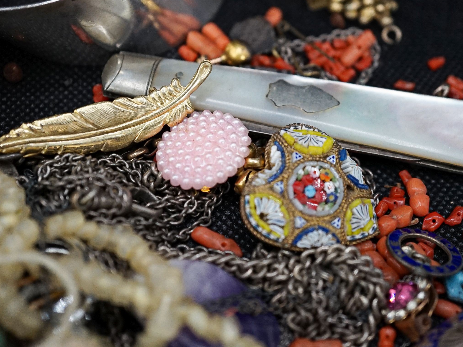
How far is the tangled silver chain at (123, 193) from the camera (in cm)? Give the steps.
Opposite edges: (22, 164), (217, 205)
Actual size ≈ 3.7 cm
Size in the image = √((217 − 22)² + (205 − 164)²) = 199 px
Focal length ≈ 980 px
Depth = focal length × actual size ÷ size in the image = 980 × 3.7 ÷ 199 = 18.2 cm
